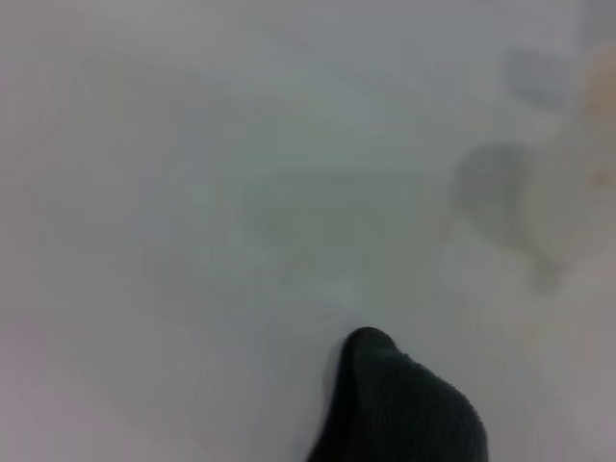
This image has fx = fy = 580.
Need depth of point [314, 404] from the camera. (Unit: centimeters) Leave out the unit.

21.9

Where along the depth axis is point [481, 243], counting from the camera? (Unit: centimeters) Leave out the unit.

27.6

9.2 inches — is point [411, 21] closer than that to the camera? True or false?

False.

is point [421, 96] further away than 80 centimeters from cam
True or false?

False.

